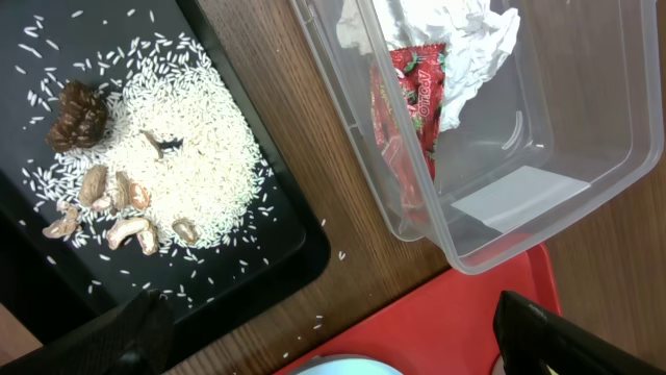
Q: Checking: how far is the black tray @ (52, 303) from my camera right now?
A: The camera is 233 mm from the black tray.
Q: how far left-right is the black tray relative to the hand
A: Approximately 196 mm left.
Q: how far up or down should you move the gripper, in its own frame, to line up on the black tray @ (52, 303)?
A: Go 102 mm down.
